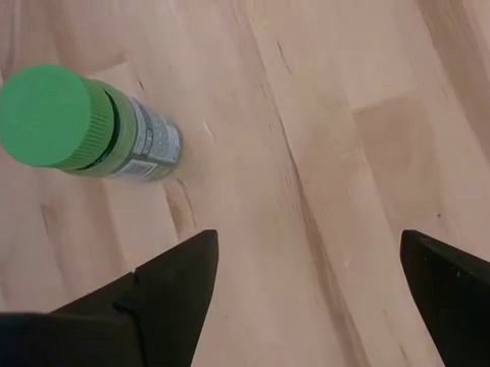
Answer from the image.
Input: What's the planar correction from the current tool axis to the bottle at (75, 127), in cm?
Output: In the gripper frame, pointing the fingers straight at the bottle at (75, 127) calls for a shift of 9.4 centimetres to the left and 3.1 centimetres up.
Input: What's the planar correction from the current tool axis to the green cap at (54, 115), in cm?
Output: The gripper should go 10.3 centimetres to the left and 3.6 centimetres up.
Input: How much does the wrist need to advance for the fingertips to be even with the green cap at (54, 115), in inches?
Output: The green cap at (54, 115): 1.5 inches.
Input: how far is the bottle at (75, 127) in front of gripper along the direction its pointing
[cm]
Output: 3.6 centimetres in the pointing direction.
